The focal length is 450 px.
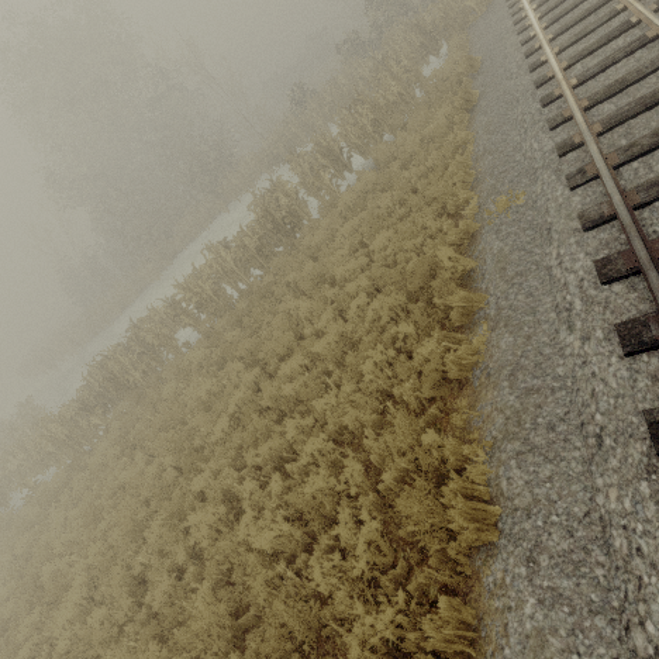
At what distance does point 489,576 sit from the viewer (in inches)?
183

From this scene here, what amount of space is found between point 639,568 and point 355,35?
31.2 meters

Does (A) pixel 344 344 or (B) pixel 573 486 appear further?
(A) pixel 344 344

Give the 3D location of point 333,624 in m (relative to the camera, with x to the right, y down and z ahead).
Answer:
(0.01, 3.25, 5.42)

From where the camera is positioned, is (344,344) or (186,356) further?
(186,356)

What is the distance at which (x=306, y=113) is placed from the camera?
2575 centimetres

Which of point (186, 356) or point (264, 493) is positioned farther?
point (186, 356)

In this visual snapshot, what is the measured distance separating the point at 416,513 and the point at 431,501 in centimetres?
26

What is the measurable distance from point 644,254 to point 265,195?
598 inches

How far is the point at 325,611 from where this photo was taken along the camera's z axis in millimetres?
5655

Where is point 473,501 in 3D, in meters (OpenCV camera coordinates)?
(1.40, 1.67, 4.77)

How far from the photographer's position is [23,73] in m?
28.0

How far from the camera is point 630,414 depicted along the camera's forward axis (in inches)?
170

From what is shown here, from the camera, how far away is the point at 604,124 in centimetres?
698

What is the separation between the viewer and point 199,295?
1508cm

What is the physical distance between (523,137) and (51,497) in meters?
17.4

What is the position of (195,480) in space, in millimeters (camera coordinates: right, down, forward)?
(-2700, 2946, 9117)

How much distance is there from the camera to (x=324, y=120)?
25167mm

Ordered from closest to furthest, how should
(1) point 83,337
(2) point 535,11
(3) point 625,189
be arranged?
(3) point 625,189, (2) point 535,11, (1) point 83,337

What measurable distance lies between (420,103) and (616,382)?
13677mm

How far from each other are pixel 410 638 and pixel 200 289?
12.4 meters

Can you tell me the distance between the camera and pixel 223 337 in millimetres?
12986

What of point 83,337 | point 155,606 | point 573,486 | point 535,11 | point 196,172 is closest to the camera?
point 573,486
